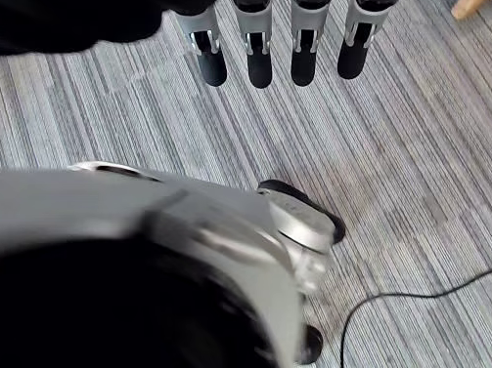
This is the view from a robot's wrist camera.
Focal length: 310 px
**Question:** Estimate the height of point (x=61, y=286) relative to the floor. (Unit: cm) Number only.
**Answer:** 53.9

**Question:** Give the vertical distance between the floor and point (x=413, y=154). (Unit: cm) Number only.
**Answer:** 0.0

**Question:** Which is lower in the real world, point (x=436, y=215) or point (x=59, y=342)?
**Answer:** point (x=436, y=215)

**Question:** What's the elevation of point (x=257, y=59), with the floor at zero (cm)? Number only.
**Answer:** 48.5

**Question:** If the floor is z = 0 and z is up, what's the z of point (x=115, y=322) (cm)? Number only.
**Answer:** 53.2

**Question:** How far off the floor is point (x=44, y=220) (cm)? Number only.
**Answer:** 53.1

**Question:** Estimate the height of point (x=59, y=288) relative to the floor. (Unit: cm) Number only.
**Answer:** 54.0

